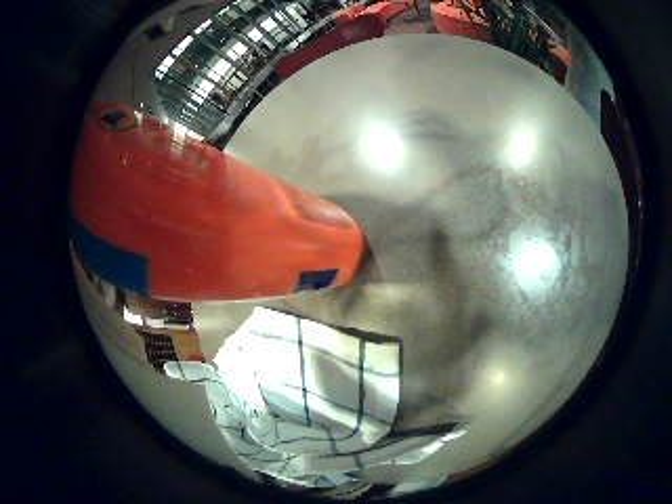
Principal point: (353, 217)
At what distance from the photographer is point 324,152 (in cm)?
14.8

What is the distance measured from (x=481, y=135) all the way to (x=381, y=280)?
0.121 meters

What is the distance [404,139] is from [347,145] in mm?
51

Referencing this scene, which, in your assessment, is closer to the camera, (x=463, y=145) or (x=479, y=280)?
(x=479, y=280)

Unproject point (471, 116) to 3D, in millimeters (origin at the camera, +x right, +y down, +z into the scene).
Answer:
(87, -71, 90)

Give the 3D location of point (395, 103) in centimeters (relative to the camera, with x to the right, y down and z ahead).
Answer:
(3.6, -9.8, 12.5)

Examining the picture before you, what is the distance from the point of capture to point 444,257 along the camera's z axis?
8.1cm

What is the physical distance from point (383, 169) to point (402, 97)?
0.078 meters

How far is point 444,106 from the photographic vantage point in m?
0.103

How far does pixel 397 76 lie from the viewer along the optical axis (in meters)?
0.134

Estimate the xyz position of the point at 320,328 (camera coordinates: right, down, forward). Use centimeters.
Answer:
(-2.7, 8.7, 9.7)

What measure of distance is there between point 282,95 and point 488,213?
386mm

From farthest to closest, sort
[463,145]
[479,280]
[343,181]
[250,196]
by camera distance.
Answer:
[343,181] → [463,145] → [479,280] → [250,196]

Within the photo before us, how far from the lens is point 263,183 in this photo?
0.056m

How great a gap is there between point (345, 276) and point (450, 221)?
71 mm

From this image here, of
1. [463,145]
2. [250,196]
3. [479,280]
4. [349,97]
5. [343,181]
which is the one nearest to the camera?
[250,196]

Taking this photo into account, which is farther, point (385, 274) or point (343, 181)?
point (343, 181)

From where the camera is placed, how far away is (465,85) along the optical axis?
9.7 centimetres

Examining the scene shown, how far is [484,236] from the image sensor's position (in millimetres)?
73

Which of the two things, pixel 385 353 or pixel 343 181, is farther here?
pixel 343 181

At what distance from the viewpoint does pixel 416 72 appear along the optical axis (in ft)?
0.408

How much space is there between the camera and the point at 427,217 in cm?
9.1

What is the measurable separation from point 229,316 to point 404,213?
28.0 centimetres
